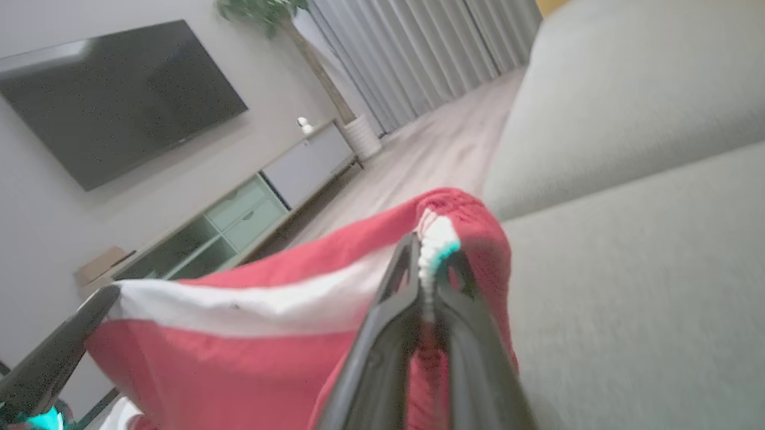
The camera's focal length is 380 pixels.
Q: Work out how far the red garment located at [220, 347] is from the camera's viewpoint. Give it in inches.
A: 8 inches.
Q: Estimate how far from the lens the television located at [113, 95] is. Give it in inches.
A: 81 inches.
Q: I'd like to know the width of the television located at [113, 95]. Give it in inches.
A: 29 inches.
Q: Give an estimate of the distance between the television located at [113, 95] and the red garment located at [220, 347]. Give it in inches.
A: 102 inches.
